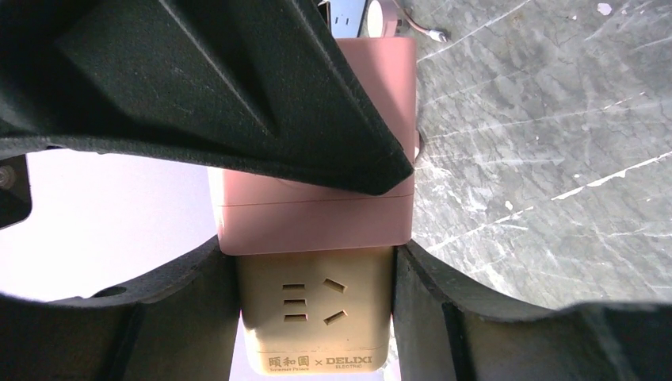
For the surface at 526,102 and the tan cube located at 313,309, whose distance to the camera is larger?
the surface at 526,102
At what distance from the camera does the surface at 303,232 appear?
10.4 centimetres
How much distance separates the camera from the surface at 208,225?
64.3 centimetres
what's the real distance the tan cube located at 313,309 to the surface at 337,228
3.4 centimetres
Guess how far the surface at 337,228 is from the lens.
10.4 centimetres
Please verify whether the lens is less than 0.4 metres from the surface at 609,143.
yes
